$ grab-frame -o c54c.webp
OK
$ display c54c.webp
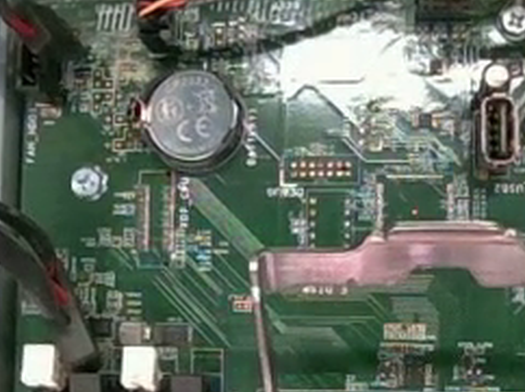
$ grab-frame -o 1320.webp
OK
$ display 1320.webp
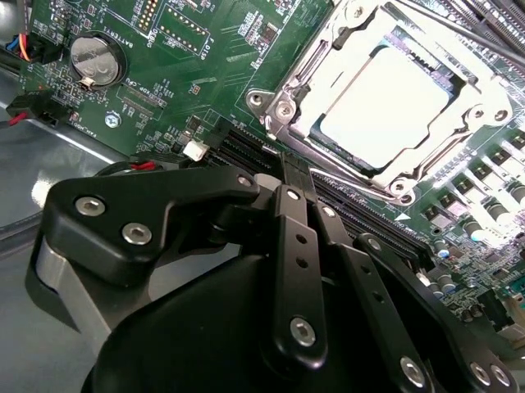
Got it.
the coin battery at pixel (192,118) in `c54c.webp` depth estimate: 0.182 m
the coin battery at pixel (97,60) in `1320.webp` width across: 0.023 m
